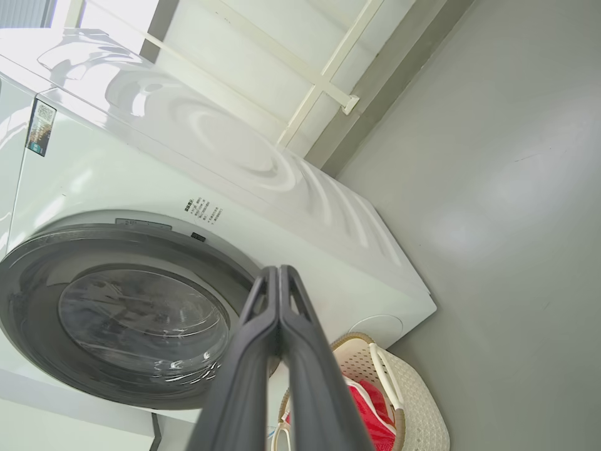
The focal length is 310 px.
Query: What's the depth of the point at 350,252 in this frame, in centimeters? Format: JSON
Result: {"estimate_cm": 49.4}
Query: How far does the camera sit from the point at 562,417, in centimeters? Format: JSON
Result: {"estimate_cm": 38.9}
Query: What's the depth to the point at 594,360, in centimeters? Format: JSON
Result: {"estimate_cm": 38.8}
